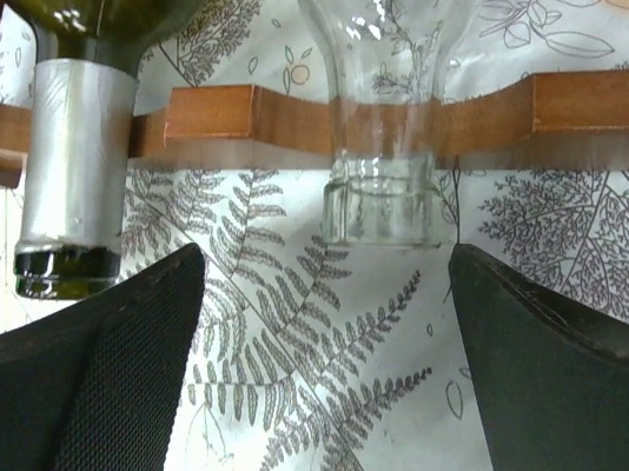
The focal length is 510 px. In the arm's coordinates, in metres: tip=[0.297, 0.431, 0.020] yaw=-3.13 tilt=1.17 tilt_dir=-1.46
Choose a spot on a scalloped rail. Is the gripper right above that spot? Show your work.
Scalloped rail: pixel (602, 118)
Spot straight below the gripper: (339, 263)
Error right in the image ≈ 0.071 m
Error up in the image ≈ 0.024 m
Image right, in the arm's axes = (cos(yaw), sin(yaw)) = (cos(-3.13), sin(-3.13)) = (-1.000, -0.012)
Image up, in the arm's axes = (-sin(yaw), cos(yaw)) = (0.012, -1.000)
Move = error right · image right + error up · image up = 0.071 · (-1.000, -0.012) + 0.024 · (0.012, -1.000) = (-0.071, -0.025) m
Target = tip + move = (0.297, 0.431) + (-0.071, -0.025) = (0.226, 0.406) m
Distance to move = √((-0.071)² + (-0.025)²) = 0.075 m
Lined up (within 0.02 m)? 0.075 ≥ 0.02, so no
